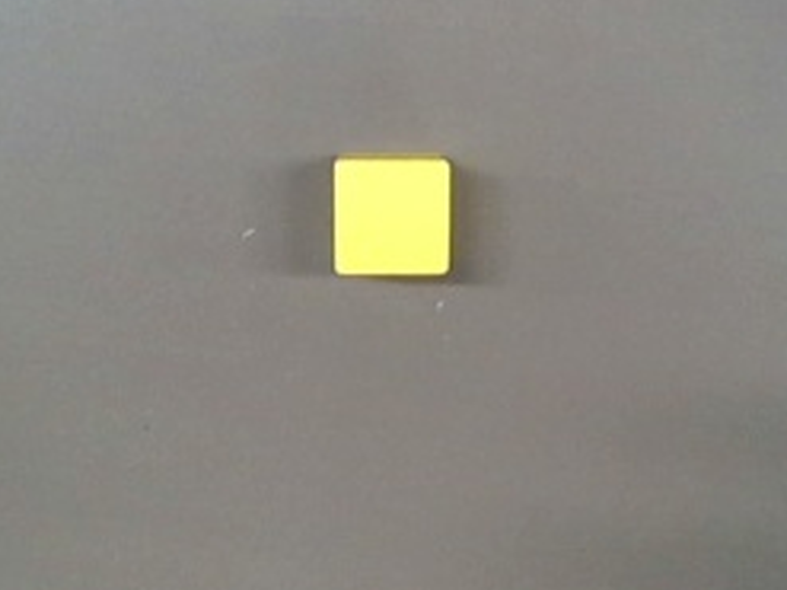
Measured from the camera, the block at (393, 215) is 539 millimeters away.
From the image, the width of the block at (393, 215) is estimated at 54 millimeters.
